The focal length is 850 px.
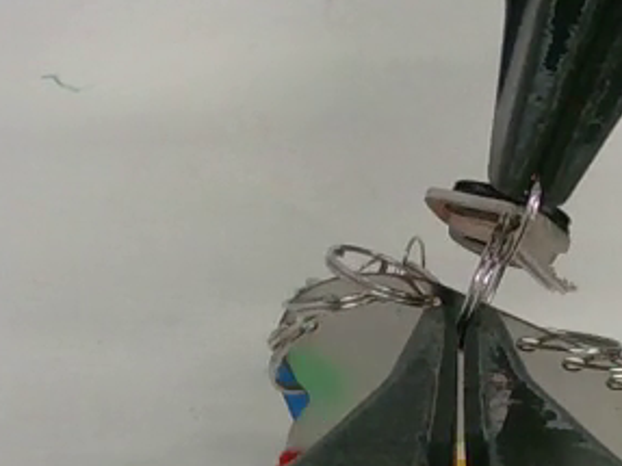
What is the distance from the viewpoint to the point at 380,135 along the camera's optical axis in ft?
1.004

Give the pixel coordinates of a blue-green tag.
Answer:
(311, 380)

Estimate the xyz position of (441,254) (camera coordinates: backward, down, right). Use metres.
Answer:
(-0.276, 0.007, 0.043)

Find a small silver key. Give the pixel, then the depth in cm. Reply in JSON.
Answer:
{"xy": [490, 217], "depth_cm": 12.9}

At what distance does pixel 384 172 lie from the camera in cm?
29.7

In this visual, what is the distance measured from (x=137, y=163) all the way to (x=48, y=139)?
0.118ft

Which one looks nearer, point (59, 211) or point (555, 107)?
point (555, 107)

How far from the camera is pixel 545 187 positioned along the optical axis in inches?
4.82

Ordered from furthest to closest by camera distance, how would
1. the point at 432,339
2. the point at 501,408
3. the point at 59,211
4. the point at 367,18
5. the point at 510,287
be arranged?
the point at 367,18 → the point at 59,211 → the point at 510,287 → the point at 432,339 → the point at 501,408

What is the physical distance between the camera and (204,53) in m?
0.340

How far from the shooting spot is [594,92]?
10.6 cm

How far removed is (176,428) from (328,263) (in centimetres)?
6.5

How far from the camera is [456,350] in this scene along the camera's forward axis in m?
0.120

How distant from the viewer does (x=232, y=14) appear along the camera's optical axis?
349mm

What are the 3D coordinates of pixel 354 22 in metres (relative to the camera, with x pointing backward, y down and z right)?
(-0.338, -0.084, 0.018)

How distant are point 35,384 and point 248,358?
0.209 ft

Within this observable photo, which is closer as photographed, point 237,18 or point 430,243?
point 430,243

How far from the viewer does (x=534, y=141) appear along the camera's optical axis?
4.55 inches

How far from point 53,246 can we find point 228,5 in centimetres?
12.1
